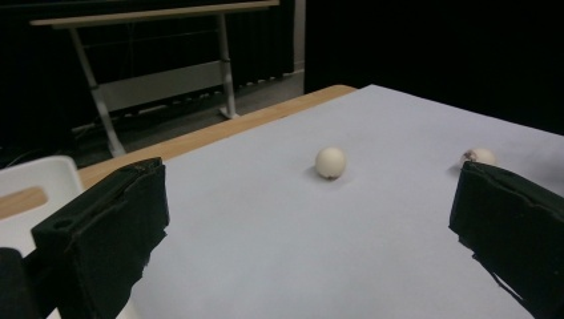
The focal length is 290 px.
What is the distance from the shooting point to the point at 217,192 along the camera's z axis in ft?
1.159

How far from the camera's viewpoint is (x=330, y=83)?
1.470 meters

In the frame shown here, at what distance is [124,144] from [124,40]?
609 millimetres

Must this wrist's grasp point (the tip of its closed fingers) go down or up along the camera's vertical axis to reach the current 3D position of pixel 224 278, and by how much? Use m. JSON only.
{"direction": "down", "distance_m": 0.098}

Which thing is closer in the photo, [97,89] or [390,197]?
[390,197]

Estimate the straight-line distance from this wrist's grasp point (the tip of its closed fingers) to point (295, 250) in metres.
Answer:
0.184

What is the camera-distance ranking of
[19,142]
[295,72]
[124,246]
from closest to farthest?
1. [124,246]
2. [19,142]
3. [295,72]

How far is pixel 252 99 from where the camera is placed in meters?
2.281

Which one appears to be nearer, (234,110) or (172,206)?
(172,206)

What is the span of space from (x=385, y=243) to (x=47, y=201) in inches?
12.63

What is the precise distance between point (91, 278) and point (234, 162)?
35.3 centimetres

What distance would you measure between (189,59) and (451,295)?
205.7 centimetres

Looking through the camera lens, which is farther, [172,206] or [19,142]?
[19,142]

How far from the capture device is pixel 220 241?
0.288 m

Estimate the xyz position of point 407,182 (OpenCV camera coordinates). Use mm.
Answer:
(162, 30, 366)

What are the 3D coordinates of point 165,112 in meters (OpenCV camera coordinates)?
(-0.847, -0.345, 2.115)

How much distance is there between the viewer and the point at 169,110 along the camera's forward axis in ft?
6.985

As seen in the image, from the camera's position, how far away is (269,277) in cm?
25.3

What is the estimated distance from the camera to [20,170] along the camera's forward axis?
0.240 meters

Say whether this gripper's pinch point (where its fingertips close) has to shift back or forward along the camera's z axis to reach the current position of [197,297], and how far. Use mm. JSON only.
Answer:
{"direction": "forward", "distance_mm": 125}

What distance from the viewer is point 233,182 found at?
369mm

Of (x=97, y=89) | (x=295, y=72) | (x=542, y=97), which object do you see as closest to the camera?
(x=542, y=97)

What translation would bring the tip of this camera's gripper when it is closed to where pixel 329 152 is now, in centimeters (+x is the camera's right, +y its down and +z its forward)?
(5.0, -1.5, 24.8)

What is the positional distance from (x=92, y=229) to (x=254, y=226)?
0.252m

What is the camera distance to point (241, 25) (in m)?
2.218

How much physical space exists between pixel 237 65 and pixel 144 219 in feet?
7.925

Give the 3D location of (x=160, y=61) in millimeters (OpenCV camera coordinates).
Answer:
(-776, -628, 1847)
